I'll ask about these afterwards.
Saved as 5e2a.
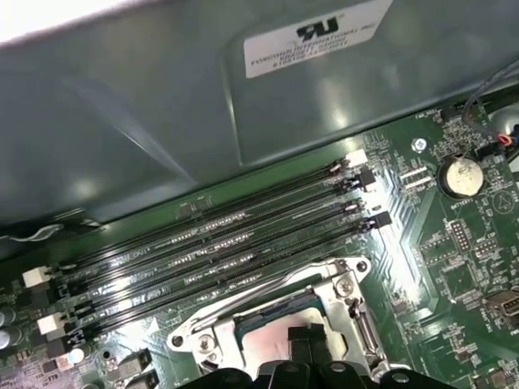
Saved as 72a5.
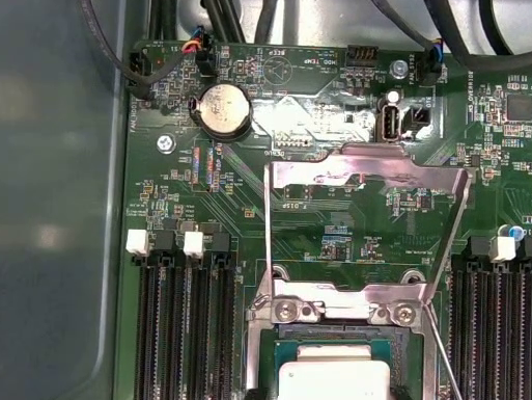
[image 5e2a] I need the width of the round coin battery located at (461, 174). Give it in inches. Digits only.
0.9

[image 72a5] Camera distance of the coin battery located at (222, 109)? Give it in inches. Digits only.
6.4

